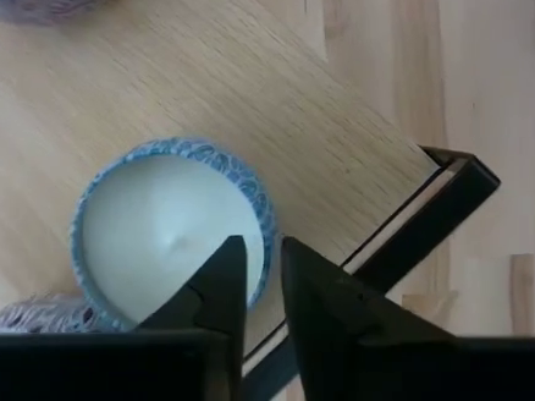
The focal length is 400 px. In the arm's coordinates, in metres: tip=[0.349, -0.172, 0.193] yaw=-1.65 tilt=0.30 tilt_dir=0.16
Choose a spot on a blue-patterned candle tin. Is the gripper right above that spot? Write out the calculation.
Blue-patterned candle tin: pixel (154, 236)
Spot straight below the gripper: (266, 253)
Gap right in the picture ≈ -0.032 m
Gap up in the picture ≈ 0.003 m
Picture right, in the arm's axes = (cos(yaw), sin(yaw)) = (cos(-1.65), sin(-1.65)) = (-0.079, -0.997)
Picture up, in the arm's axes = (-sin(yaw), cos(yaw)) = (0.997, -0.079)
Move = gap right × picture right + gap up × picture up = -0.032 × (-0.079, -0.997) + 0.003 × (0.997, -0.079) = (0.006, 0.032) m
Target = tip + move = (0.349, -0.172) + (0.006, 0.032) = (0.355, -0.140) m
Length of the move = √(0.006² + 0.032²) = 0.033 m
Lined up (within 0.02 m)? 0.033 ≥ 0.02, so no
